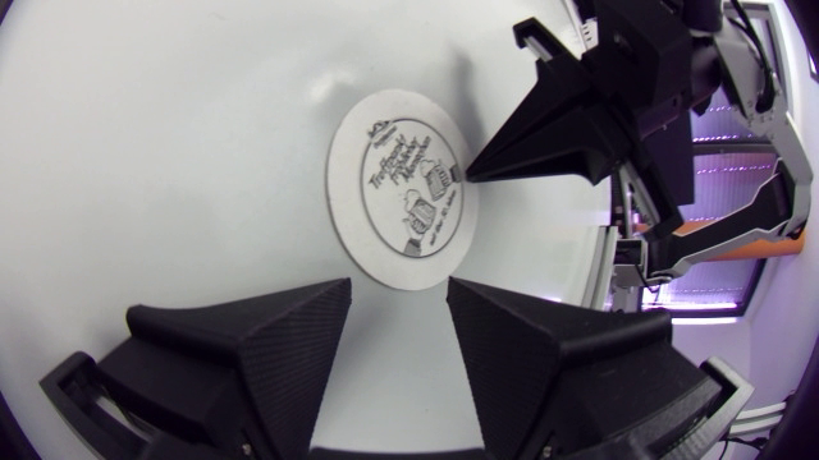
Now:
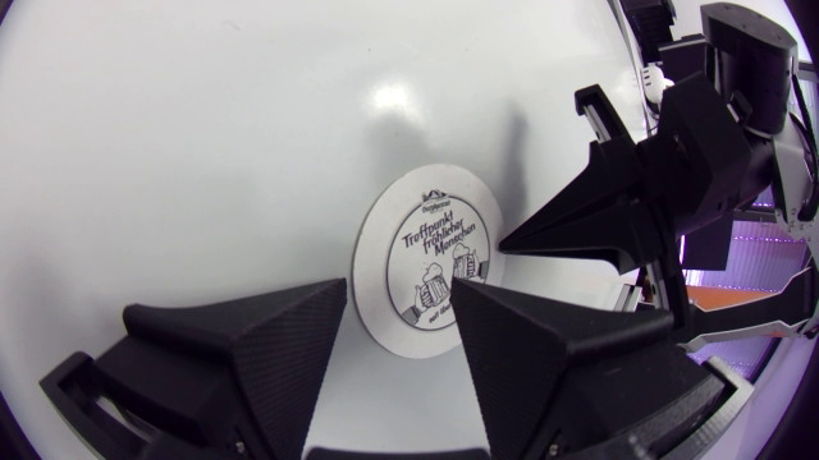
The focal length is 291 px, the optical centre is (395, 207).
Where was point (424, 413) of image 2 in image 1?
[439, 354]
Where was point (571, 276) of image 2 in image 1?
[541, 204]
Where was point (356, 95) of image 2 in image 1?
[317, 48]
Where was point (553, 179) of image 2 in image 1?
[506, 110]
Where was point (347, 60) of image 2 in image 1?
[304, 20]
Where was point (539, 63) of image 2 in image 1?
[474, 12]
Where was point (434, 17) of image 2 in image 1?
out of view
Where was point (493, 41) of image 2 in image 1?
out of view
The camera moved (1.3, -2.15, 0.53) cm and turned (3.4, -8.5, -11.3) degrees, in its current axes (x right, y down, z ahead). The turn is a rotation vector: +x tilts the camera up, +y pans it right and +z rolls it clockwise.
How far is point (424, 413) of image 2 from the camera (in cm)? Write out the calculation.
Same point in image 1: (439, 354)
Lens distortion: too large to triangulate
Depth by eye ≈ 14.5 cm
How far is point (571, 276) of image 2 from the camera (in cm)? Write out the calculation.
Same point in image 1: (541, 204)
Lens distortion: too large to triangulate
Depth by eye ≈ 24.0 cm
